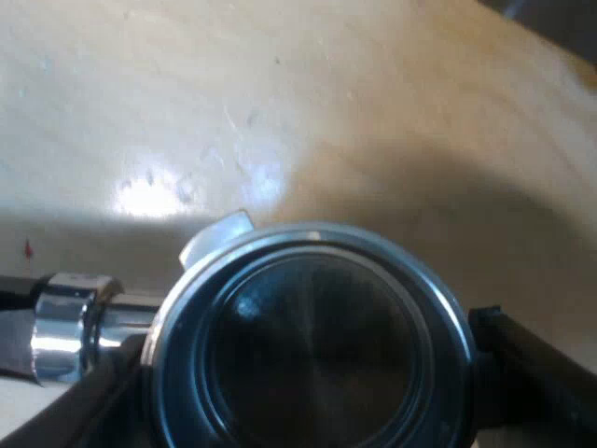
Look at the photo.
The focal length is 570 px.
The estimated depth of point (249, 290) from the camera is 4.4 inches.
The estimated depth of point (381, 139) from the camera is 6.3 inches.
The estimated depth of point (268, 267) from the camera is 4.4 inches.
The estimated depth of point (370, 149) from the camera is 6.3 inches.
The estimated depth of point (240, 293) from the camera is 4.4 inches.
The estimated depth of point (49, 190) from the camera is 6.7 inches.
